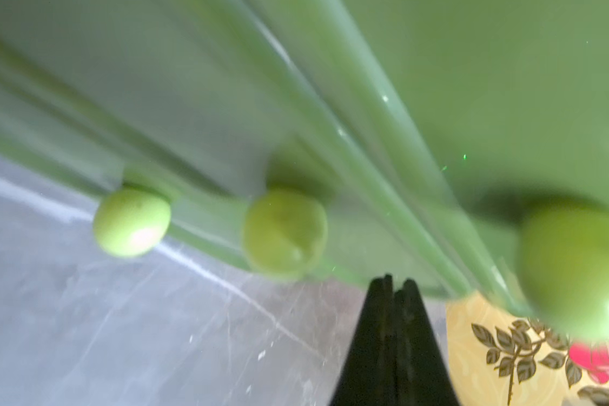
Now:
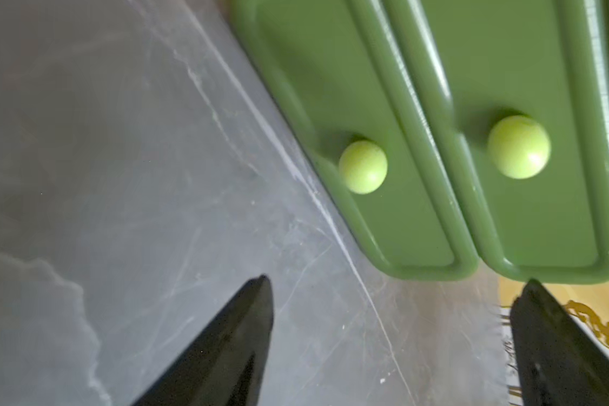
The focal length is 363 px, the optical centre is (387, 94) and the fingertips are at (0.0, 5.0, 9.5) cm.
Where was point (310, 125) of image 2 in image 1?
[62, 156]
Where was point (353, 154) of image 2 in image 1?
[106, 213]
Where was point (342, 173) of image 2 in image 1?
[101, 236]
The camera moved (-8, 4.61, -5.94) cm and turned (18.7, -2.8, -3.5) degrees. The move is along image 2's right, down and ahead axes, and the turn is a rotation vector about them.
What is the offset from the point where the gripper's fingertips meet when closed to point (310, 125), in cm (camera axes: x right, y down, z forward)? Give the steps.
In image 1: (62, 156)
Lens distortion: small
Without the rotation = (62, 156) rotated by (-18.7, 2.8, 3.5) degrees = (54, 262)
Disparity in x = 54 - 310 = -256 px
Pixels from centre = 54 - 387 = -333 px
Depth = (focal length * move right - pixels from centre * move ahead) / disparity = (363 * (-8) - (-333) * (-5.94)) / (-256) = (-2904 - 1978.02) / (-256) = -4882.02 / (-256) = 19.1 cm
Right of the camera = (x - centre x) * depth / focal length = (310 - 387) * 19.1 / 363 = -4.1 cm
Down from the camera = (y - centre y) * depth / focal length = (125 - 94) * 19.1 / 363 = 1.6 cm
Offset = (right, down, depth) - fingertips = (-4.1, 1.6, 19.1) - (0.0, 5.0, 9.5) = (-4.1, -3.4, 9.6) cm
Between the fingers? no
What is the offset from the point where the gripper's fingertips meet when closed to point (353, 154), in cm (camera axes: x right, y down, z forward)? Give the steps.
In image 1: (106, 213)
Lens distortion: small
Without the rotation = (106, 213) rotated by (-18.7, 2.8, 3.5) degrees = (77, 336)
Disparity in x = 77 - 353 = -276 px
Pixels from centre = 77 - 387 = -310 px
Depth = (focal length * move right - pixels from centre * move ahead) / disparity = (363 * (-8) - (-310) * (-5.94)) / (-276) = (-2904 - 1841.4) / (-276) = -4745.4 / (-276) = 17.2 cm
Right of the camera = (x - centre x) * depth / focal length = (353 - 387) * 17.2 / 363 = -1.6 cm
Down from the camera = (y - centre y) * depth / focal length = (154 - 94) * 17.2 / 363 = 2.8 cm
Offset = (right, down, depth) - fingertips = (-1.6, 2.8, 17.2) - (0.0, 5.0, 9.5) = (-1.6, -2.2, 7.7) cm
Between the fingers? no
